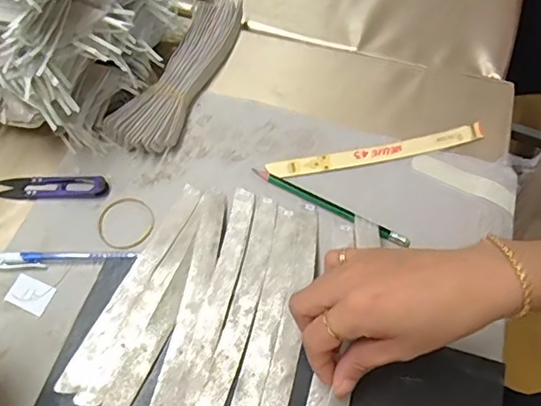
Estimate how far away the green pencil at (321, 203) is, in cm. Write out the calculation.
Opposite edges: (251, 170), (410, 245)
True span parallel to the image plane ≈ 15.1 cm
Apparent span = √((410 - 251)² + (245 - 170)²) = 176 px
Focal length ≈ 530 px
Distance from the camera = focal length · true span / apparent span = 530 · 15.1 / 176 = 45.5 cm
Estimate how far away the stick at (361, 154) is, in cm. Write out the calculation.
Opposite edges: (269, 174), (482, 132)
True span parallel to the image plane ≈ 19.9 cm
Apparent span = √((482 - 269)² + (174 - 132)²) = 217 px
Distance from the camera = focal length · true span / apparent span = 530 · 19.9 / 217 = 48.6 cm
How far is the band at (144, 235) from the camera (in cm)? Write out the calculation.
Opposite edges: (97, 223), (155, 223)
True span parallel to the image plane ≈ 4.9 cm
Apparent span = 155 - 97 = 58 px
Distance from the camera = focal length · true span / apparent span = 530 · 4.9 / 58 = 44.8 cm
